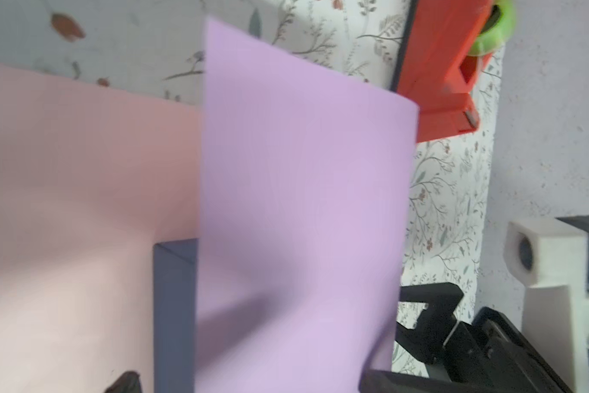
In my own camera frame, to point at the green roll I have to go up.
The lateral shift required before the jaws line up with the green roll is 20.4 cm right.
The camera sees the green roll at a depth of 25.3 cm.
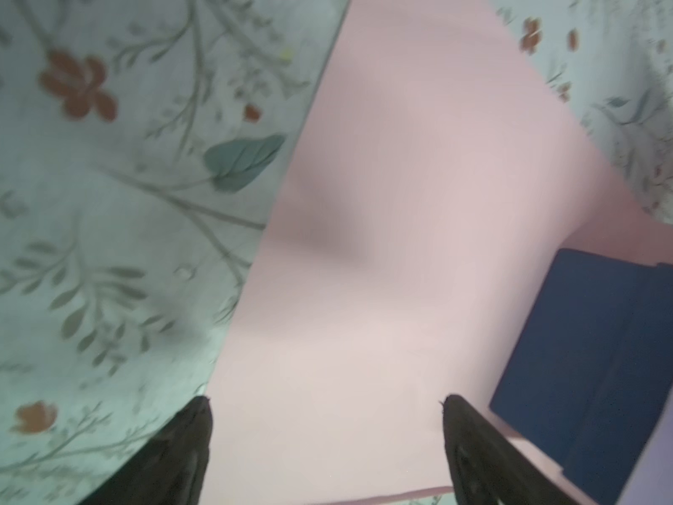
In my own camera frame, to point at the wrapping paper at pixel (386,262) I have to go up.
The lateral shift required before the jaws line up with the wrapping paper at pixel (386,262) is 2.6 cm right.
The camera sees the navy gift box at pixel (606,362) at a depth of 16.6 cm.
